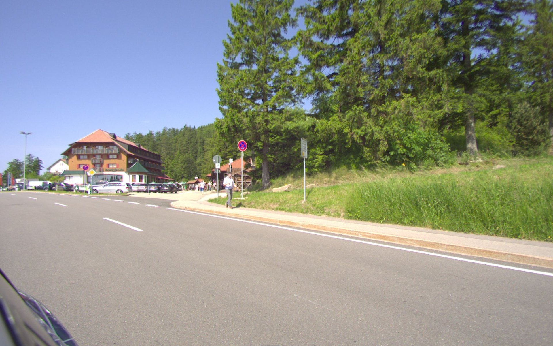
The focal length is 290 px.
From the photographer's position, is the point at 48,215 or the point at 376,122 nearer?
the point at 48,215

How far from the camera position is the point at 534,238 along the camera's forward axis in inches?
264

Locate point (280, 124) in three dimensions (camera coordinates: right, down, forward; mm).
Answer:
(589, -3190, 19914)

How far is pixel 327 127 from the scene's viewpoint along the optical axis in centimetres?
1730

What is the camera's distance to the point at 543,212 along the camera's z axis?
270 inches

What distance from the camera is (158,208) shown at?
16.1 m

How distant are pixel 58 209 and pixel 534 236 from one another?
20526 millimetres

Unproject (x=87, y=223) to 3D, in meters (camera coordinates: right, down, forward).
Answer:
(-6.53, 1.77, 10.14)

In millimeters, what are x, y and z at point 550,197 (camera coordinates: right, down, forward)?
(6947, 621, 7167)

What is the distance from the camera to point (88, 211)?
14598 mm

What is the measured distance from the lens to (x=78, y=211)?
14.7m

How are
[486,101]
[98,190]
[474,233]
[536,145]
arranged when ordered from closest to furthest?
[474,233]
[486,101]
[536,145]
[98,190]

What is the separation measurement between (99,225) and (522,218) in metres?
12.2

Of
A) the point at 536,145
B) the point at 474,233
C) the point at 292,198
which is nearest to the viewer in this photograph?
the point at 474,233

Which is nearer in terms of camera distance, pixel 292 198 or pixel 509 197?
pixel 509 197

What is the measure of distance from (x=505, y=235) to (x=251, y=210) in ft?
32.2

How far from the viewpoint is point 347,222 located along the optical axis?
31.1 feet

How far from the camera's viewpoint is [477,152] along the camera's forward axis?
15963 millimetres

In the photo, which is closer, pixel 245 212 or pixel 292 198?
pixel 245 212

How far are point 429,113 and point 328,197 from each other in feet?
27.9

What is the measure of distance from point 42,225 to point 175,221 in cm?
454

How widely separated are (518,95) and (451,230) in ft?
40.9

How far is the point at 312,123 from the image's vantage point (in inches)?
738
